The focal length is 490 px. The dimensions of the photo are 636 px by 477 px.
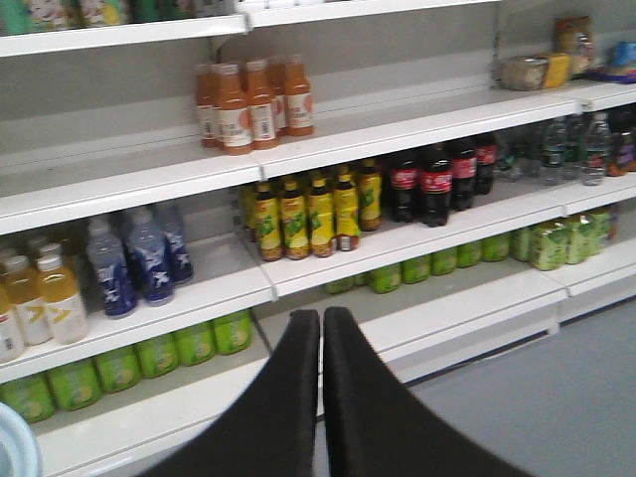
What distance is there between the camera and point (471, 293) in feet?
5.01

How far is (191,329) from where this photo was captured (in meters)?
1.27

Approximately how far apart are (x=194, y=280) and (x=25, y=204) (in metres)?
0.42

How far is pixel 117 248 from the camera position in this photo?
3.543ft

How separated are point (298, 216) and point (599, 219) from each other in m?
1.03

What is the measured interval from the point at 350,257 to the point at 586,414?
728mm

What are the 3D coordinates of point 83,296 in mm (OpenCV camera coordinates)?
(-534, 170, 1147)

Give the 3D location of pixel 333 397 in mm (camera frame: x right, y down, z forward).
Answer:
(3, 33, 93)

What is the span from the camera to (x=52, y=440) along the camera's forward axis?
114.1cm

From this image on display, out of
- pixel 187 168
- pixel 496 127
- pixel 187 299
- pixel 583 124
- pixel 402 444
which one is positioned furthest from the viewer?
pixel 583 124

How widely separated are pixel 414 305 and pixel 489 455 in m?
1.47

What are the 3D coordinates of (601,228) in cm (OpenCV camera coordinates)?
(94.1, 1.6, 162.9)

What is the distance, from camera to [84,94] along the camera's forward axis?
118.0 cm

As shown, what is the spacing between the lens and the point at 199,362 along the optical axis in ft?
4.35

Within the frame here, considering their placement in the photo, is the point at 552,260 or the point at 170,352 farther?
the point at 552,260

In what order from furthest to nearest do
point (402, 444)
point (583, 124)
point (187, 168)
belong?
point (583, 124) → point (187, 168) → point (402, 444)

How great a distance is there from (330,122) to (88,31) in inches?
27.14

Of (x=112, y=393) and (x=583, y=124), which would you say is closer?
(x=112, y=393)

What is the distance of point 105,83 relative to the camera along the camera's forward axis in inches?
46.81

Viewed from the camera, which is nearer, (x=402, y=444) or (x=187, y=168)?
(x=402, y=444)

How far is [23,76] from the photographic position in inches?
43.98

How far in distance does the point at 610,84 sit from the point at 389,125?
74.5 centimetres

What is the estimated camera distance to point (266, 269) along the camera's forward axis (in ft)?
4.12
